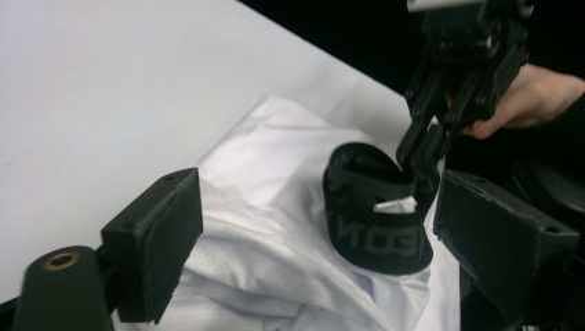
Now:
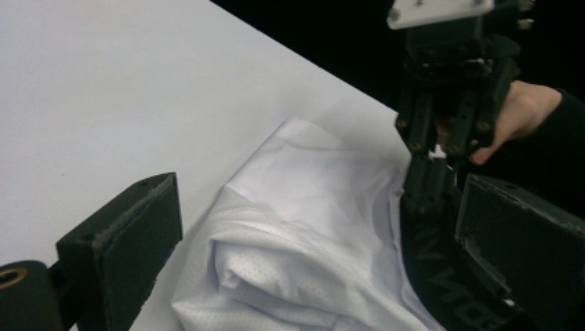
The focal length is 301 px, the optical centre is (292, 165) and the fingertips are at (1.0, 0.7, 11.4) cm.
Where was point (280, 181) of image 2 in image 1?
[251, 163]
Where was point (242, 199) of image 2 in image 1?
[205, 184]
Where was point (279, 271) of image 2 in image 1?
[236, 261]
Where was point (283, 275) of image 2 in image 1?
[240, 265]
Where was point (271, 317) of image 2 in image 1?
[230, 309]
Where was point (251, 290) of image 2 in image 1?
[208, 282]
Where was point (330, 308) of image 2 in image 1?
[291, 297]
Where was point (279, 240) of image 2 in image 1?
[233, 229]
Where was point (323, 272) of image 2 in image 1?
[281, 260]
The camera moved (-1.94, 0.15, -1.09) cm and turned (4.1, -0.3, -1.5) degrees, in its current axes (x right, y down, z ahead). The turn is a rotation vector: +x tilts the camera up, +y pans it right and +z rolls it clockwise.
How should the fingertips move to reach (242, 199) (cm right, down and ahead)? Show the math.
In image 1: (205, 184)
Lens distortion: small
Corrected for the turn = (205, 184) rotated by (-4.1, 0.3, 1.5) degrees = (205, 203)
Parallax in x = 205 − 242 = -37 px
Pixels from centre = 205 − 292 = -87 px
Depth = (focal length × move right − pixels from centre × move ahead) ÷ parallax = (301 × (-1.94) − (-87) × (-1.09)) ÷ (-37) = (-583.94 − 94.83) ÷ (-37) = -678.77 ÷ (-37) = 18.3 cm
Right of the camera = (x − centre x) × depth ÷ focal length = (242 − 292) × 18.3 ÷ 301 = -3.0 cm
Down from the camera = (y − centre y) × depth ÷ focal length = (199 − 165) × 18.3 ÷ 301 = 2.1 cm
Offset = (right, down, depth) − fingertips = (-3.0, 2.1, 18.3) − (1.0, 0.7, 11.4) = (-4.0, 1.4, 6.9) cm
Between the fingers? no
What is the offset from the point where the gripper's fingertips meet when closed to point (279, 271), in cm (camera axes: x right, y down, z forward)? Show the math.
In image 1: (236, 261)
Lens distortion: small
Corrected for the turn = (236, 261) rotated by (-4.1, 0.3, 1.5) degrees = (233, 284)
Parallax in x = 233 − 279 = -46 px
Pixels from centre = 233 − 292 = -59 px
Depth = (focal length × move right − pixels from centre × move ahead) ÷ parallax = (301 × (-1.94) − (-59) × (-1.09)) ÷ (-46) = (-583.94 − 64.31) ÷ (-46) = -648.25 ÷ (-46) = 14.1 cm
Right of the camera = (x − centre x) × depth ÷ focal length = (279 − 292) × 14.1 ÷ 301 = -0.6 cm
Down from the camera = (y − centre y) × depth ÷ focal length = (271 − 165) × 14.1 ÷ 301 = 5.0 cm
Offset = (right, down, depth) − fingertips = (-0.6, 5.0, 14.1) − (1.0, 0.7, 11.4) = (-1.6, 4.3, 2.7) cm
Between the fingers? no
